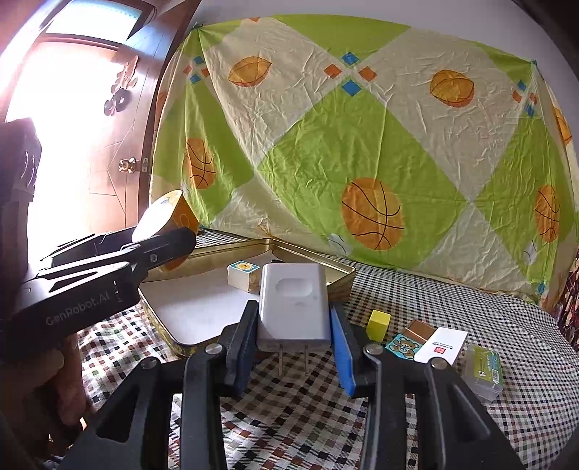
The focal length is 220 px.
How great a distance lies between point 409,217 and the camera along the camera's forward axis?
0.452 meters

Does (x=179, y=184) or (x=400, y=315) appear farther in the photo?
(x=179, y=184)

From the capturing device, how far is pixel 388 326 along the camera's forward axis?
277 millimetres

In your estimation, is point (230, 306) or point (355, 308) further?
point (355, 308)

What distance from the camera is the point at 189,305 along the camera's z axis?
250 millimetres

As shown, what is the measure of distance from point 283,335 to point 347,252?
46.8 cm

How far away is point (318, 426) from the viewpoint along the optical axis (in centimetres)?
12.7

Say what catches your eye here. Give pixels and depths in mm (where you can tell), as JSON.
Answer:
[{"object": "bear card", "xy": [402, 345], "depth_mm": 189}, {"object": "tin", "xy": [340, 280], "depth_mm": 289}, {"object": "small yellow cube", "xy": [378, 324], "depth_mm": 238}, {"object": "white plug-in charger", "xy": [294, 303], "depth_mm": 110}, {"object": "green-labelled clear case", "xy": [483, 368]}, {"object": "sunflower cube", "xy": [243, 275], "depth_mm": 313}]

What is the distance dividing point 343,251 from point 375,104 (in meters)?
0.378

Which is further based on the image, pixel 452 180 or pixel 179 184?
pixel 179 184

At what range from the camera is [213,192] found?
2.032ft

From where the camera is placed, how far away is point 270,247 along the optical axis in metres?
0.451

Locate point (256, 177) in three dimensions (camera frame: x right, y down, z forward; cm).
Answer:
(-9.7, -19.5, 58.3)

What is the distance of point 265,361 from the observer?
19.5 centimetres

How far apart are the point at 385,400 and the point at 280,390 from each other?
13.9 centimetres

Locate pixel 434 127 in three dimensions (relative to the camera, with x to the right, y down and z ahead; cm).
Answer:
(33.3, -28.6, 38.4)

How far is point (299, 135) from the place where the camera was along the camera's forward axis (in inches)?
19.50

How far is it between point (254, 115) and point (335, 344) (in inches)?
23.53
